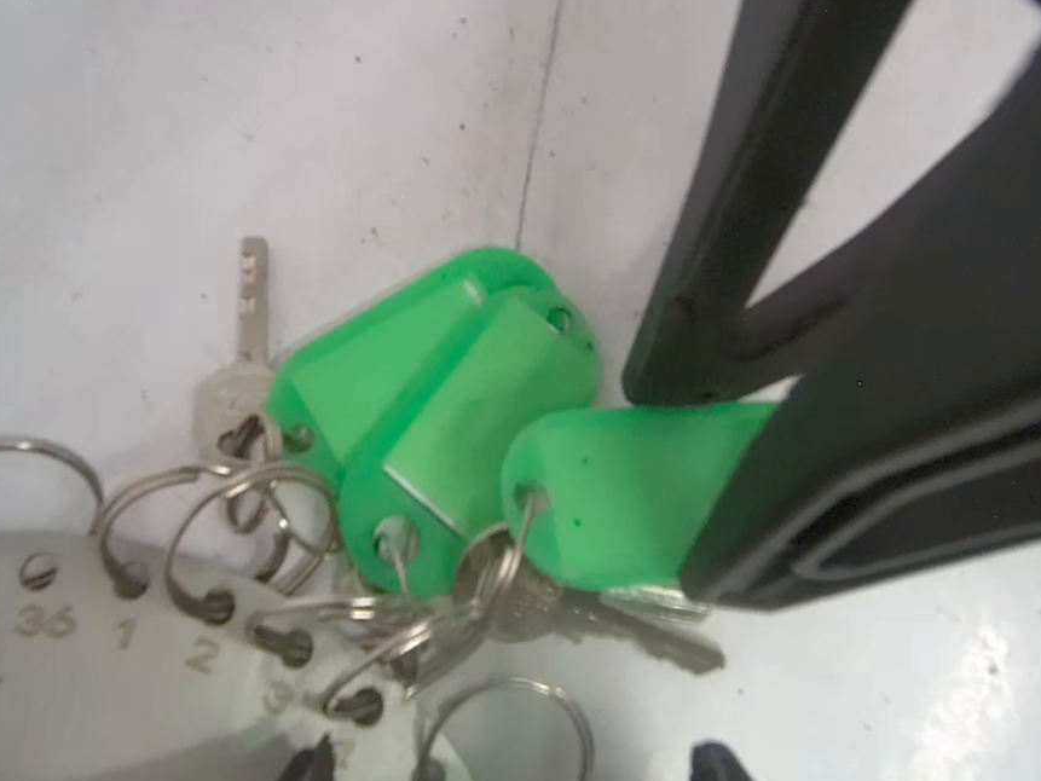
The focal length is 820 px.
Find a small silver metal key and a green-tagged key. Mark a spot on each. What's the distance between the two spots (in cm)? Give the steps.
Small silver metal key: at (232, 395), depth ≈ 12.0 cm
Green-tagged key: at (346, 375), depth ≈ 11.9 cm
Gap across the image ≈ 1.7 cm
Depth gap = 12.0 - 11.9 = 0.1 cm
Distance = √(gap across the image² + depth gap²) = √(1.7² + 0.1²) = 1.7 cm
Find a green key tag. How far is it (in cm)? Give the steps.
Location: (628, 470)
Edges: (635, 409), (641, 587)
Size in the image = √((641 - 635)² + (587 - 409)²) = 178 px
Real size ≈ 2.0 cm
Depth = focal length · real size / size in the image = 820 · 2.0 / 178 = 9.2 cm
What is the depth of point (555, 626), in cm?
11.5
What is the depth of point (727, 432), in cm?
10.4
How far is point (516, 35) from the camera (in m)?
0.148
